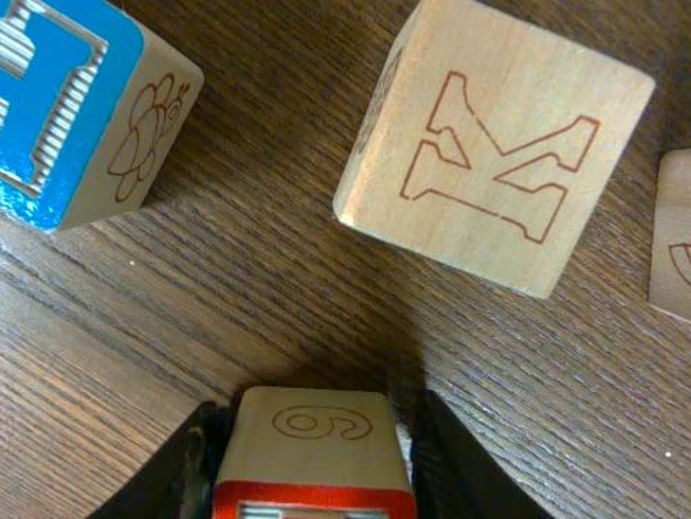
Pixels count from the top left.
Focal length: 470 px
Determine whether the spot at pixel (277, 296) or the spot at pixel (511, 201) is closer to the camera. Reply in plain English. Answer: The spot at pixel (511, 201) is nearer.
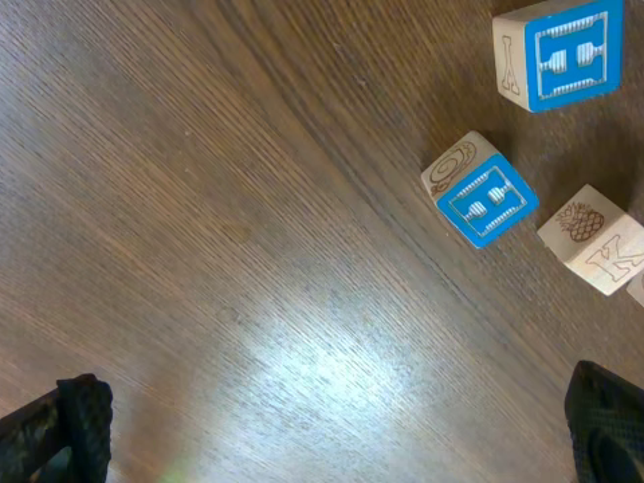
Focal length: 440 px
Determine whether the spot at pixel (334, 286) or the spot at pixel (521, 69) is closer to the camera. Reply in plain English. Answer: The spot at pixel (521, 69) is nearer.
